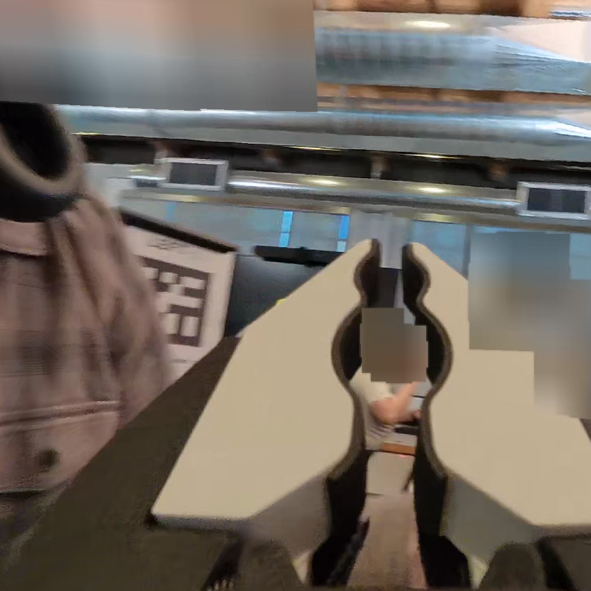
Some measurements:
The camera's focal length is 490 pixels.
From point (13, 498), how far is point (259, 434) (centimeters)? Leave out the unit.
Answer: 27.5
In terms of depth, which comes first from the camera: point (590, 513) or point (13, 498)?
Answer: point (590, 513)
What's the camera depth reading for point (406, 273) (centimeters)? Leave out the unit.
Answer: 11.9
